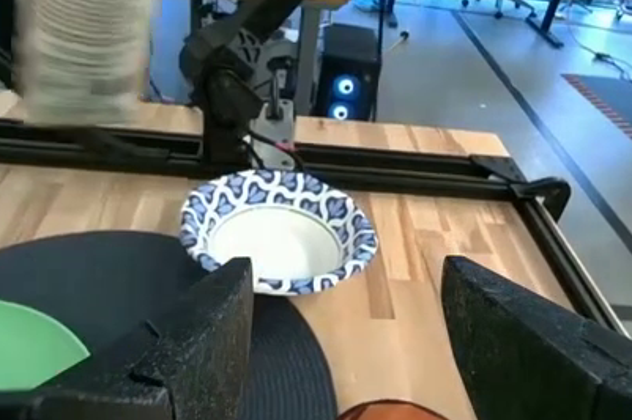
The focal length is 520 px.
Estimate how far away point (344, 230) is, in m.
0.527
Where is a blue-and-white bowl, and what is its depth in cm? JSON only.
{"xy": [278, 238], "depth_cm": 53.5}
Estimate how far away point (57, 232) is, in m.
0.514
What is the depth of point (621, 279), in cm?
186.5
